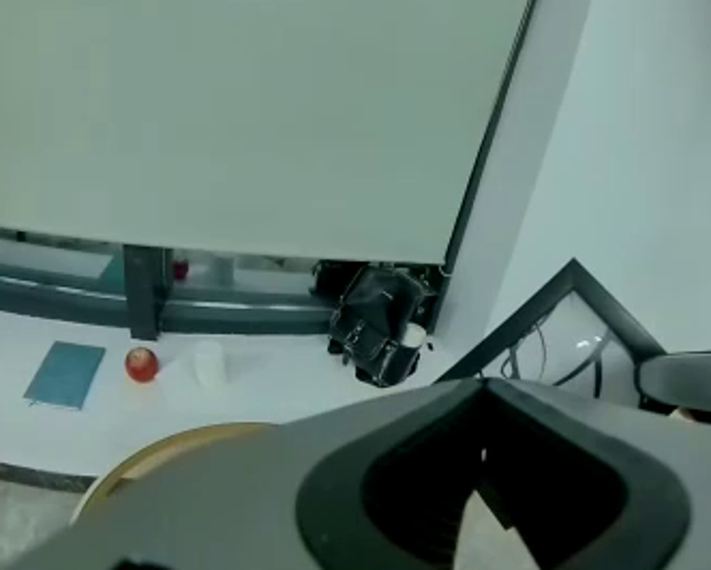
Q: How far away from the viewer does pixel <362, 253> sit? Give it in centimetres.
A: 97.7 centimetres
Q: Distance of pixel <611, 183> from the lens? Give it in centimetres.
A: 80.7 centimetres
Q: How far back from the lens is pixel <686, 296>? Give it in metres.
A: 0.986 metres
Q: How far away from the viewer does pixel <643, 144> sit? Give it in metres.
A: 0.768 metres
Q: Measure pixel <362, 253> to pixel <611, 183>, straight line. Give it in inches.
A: 34.0 inches
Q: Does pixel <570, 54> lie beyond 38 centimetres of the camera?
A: Yes
